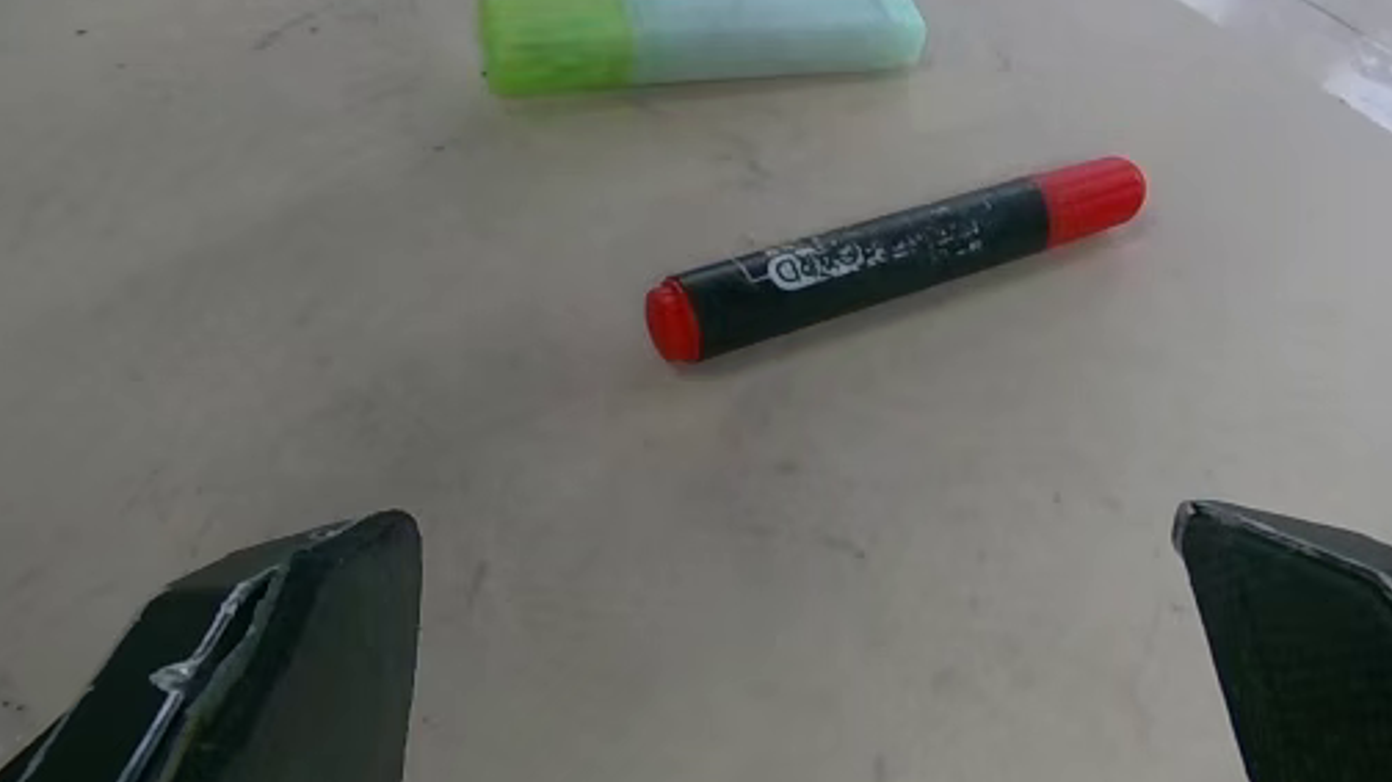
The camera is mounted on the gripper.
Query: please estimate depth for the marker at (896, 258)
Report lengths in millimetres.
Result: About 206 millimetres
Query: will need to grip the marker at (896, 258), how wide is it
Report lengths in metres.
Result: About 0.015 metres
